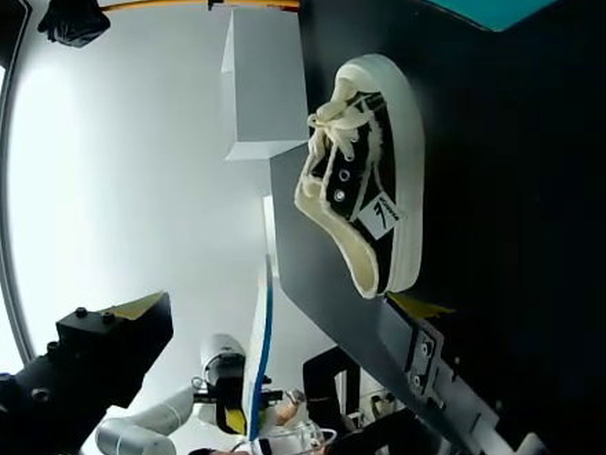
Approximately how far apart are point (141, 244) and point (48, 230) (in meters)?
0.657

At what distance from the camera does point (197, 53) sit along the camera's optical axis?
4.897ft

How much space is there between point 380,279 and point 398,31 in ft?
0.851

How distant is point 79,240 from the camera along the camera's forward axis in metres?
1.347

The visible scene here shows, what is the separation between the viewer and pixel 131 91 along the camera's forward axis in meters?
1.384

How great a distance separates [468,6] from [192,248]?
1.658m

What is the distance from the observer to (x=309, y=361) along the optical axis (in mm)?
1531

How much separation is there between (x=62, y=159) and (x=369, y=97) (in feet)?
6.037

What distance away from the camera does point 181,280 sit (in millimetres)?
1566

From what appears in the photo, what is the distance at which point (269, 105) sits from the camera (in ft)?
1.654

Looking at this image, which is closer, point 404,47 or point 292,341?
point 404,47

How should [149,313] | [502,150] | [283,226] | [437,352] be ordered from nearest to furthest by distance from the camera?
[437,352]
[149,313]
[502,150]
[283,226]

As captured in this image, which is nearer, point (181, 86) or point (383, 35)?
point (383, 35)

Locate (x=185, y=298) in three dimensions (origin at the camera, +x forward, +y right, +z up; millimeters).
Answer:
(1579, -682, -432)

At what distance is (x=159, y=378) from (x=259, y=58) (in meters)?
1.874

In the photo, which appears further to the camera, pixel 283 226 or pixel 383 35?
pixel 283 226

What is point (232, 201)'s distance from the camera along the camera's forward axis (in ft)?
5.346

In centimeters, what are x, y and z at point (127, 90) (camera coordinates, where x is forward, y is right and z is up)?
(137.4, -105.7, 81.0)

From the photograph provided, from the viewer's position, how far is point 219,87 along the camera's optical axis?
5.105 feet

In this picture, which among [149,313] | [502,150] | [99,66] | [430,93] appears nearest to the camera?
[149,313]

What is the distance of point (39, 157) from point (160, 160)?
871 millimetres

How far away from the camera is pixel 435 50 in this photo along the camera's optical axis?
0.207 m

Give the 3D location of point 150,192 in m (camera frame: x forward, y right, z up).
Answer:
(1.479, -0.861, 0.185)
